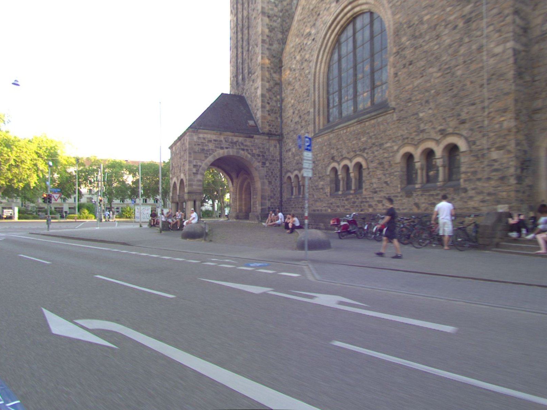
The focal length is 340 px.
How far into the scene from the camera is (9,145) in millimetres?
59451

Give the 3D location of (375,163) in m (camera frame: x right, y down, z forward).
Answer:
(4.98, -1.98, 17.01)

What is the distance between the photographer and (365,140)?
17802 millimetres

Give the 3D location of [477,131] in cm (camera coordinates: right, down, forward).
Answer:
(728, -256, 1262)

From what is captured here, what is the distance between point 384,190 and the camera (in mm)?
16525

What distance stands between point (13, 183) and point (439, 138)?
71308mm

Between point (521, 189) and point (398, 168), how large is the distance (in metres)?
4.99

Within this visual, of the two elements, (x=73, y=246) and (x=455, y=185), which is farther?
(x=73, y=246)

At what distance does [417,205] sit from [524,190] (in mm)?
3883

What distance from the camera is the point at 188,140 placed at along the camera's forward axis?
22.7 metres

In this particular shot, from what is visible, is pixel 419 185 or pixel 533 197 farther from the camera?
pixel 419 185

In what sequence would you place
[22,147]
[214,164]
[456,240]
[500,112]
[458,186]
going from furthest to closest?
[22,147] → [214,164] → [458,186] → [500,112] → [456,240]

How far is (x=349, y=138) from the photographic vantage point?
18745 millimetres

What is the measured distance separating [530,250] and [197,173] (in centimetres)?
1816

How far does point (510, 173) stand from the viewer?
38.1ft

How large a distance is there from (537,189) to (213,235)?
44.1 feet

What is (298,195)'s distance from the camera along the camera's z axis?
24.2 m

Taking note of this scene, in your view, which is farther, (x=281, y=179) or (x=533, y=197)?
(x=281, y=179)

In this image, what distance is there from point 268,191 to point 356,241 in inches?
452

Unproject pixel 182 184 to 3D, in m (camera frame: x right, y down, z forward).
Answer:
(-6.89, -1.47, 25.30)

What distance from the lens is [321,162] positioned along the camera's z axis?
21.2 metres

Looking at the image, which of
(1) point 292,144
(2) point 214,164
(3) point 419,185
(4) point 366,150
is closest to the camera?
(3) point 419,185

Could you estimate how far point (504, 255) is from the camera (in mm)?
10137
